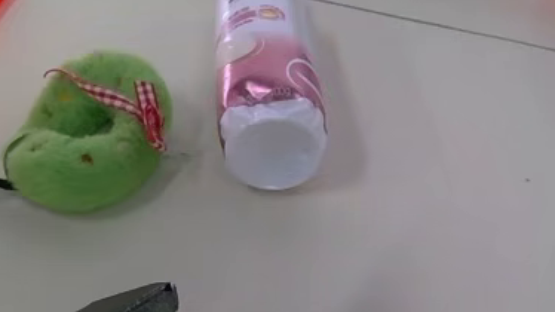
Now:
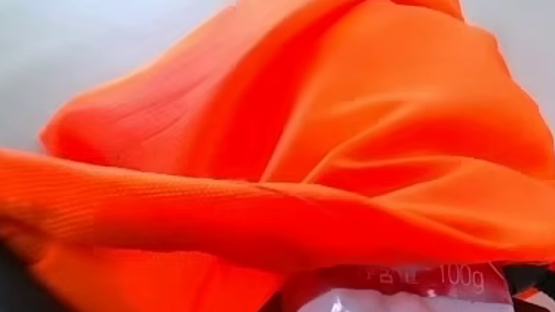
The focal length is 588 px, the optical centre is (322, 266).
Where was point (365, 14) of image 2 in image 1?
out of view
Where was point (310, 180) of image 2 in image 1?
out of view
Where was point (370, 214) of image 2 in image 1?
out of view
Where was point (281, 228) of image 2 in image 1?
out of view
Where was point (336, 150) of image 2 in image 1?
out of view
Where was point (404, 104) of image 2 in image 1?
out of view
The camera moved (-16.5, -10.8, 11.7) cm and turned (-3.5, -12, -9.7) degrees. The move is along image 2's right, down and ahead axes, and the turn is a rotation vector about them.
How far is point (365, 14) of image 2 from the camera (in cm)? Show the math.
Same point in image 1: out of view, so can't triangulate
Estimated depth ≈ 11.5 cm
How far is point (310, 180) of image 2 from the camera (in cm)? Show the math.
Same point in image 1: out of view, so can't triangulate
Estimated depth ≈ 8.1 cm
